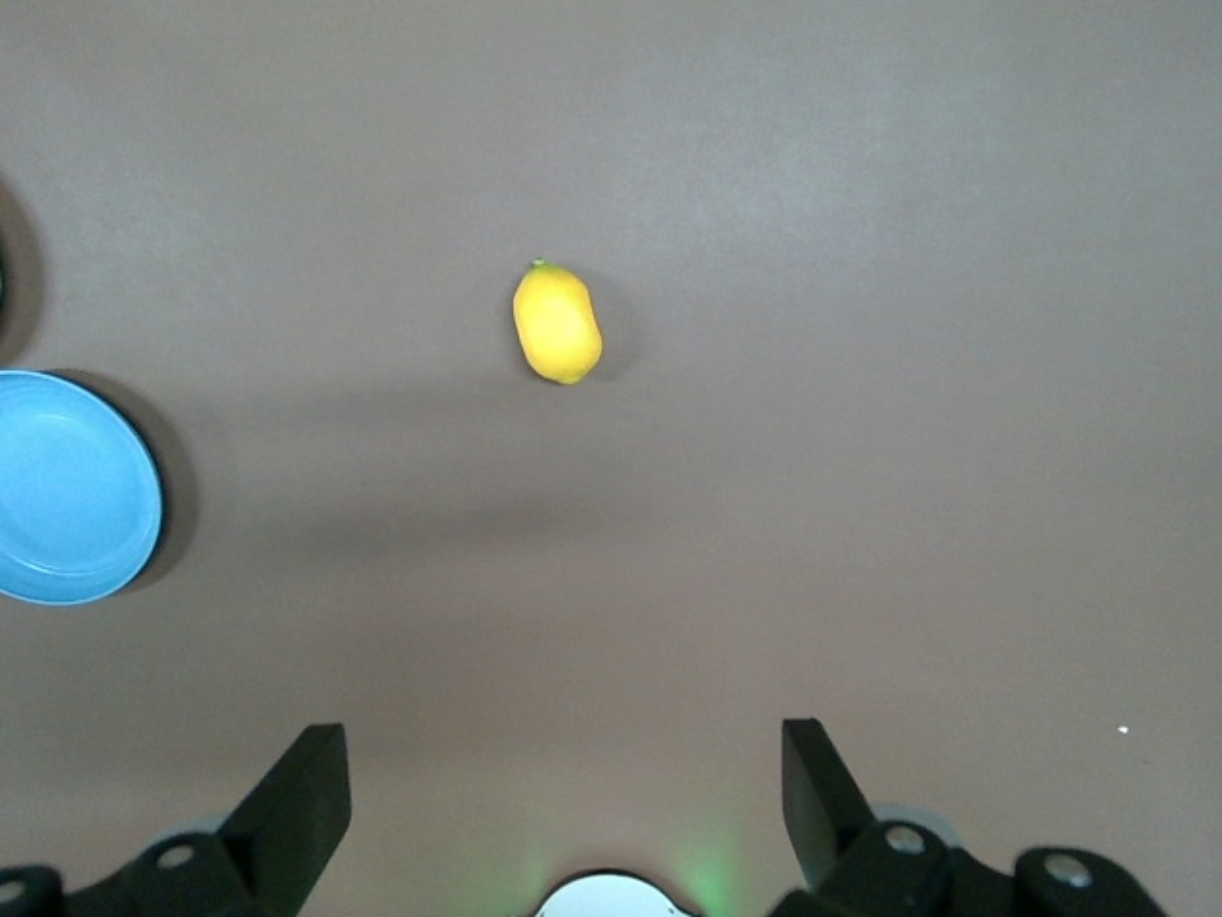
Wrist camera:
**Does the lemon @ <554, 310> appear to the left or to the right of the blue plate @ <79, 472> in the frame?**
right

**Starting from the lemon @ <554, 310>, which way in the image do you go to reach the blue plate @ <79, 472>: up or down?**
down

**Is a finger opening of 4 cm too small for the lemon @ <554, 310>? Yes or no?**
yes

